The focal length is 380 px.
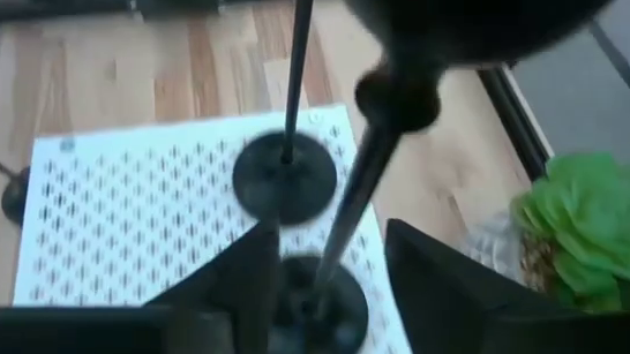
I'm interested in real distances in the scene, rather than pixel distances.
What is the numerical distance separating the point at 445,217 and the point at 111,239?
320mm

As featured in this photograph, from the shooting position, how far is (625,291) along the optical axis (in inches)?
9.16

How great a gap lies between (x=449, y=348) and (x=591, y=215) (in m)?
0.225

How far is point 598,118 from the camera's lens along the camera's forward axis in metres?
1.619

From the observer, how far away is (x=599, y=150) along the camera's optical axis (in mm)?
1549

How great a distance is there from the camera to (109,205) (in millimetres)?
232

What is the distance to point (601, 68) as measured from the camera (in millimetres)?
1747

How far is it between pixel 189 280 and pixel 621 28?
8.119ft

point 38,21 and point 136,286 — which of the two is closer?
point 136,286

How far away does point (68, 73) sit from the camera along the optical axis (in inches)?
16.91

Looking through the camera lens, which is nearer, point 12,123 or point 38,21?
point 12,123

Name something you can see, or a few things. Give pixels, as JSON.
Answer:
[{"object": "stem", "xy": [346, 206]}]

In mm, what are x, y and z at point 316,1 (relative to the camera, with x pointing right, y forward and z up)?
(2, 518, 245)

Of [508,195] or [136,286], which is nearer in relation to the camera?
[136,286]

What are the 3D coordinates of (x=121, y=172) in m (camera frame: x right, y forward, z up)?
(-0.128, 0.242, 0.003)

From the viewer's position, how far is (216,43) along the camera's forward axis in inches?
18.46

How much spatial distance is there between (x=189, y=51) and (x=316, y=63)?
0.160 metres

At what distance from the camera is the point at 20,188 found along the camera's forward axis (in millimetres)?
352
